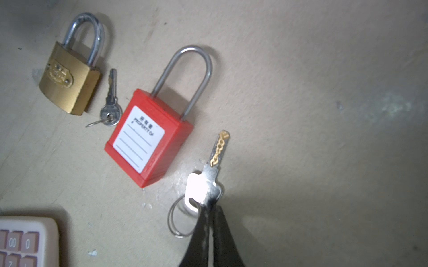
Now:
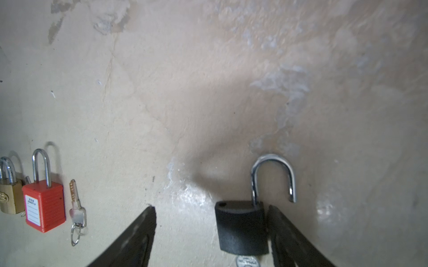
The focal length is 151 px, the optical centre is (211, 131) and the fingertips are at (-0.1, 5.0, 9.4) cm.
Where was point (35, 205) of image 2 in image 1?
[151, 136]
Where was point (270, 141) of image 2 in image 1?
out of view
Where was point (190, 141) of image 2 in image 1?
out of view
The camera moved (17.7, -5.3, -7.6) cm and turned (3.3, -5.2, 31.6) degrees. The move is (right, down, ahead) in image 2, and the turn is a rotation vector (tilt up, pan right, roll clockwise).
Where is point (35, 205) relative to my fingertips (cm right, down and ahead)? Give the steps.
Match in image 1: (151, 136)
Lens distortion: small
Corrected for the turn = (151, 136) rotated by (-3.3, 5.2, -31.6) degrees = (179, 171)
Disparity in x = 179 - 35 = 144 px
Pixels from centre = 179 - 211 = -32 px
Depth = (focal length * move right - pixels from centre * move ahead) / disparity = (151 * 17.7 - (-32) * (-7.6)) / 144 = (2672.7 - 243.2) / 144 = 2429.5 / 144 = 16.9 cm
Right of the camera: about -19.8 cm
Down from the camera: about 7.8 cm
From the fingertips = (right, down, depth) - fingertips = (-19.8, 7.8, 16.9) - (-0.1, 5.0, 9.4) = (-19.7, 2.8, 7.5) cm
Would the fingertips close on that exact spot? no
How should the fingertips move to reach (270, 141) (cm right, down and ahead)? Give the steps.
Match in image 1: out of view, so can't triangulate
Depth by eye: about 9.6 cm
Right of the camera = (x - centre x) * depth / focal length = (270 - 211) * 9.6 / 151 = 3.8 cm
Down from the camera = (y - centre y) * depth / focal length = (141 - 131) * 9.6 / 151 = 0.6 cm
From the fingertips = (right, down, depth) - fingertips = (3.8, 0.6, 9.6) - (-0.1, 5.0, 9.4) = (3.9, -4.4, 0.2) cm
Would the fingertips close on that exact spot? no
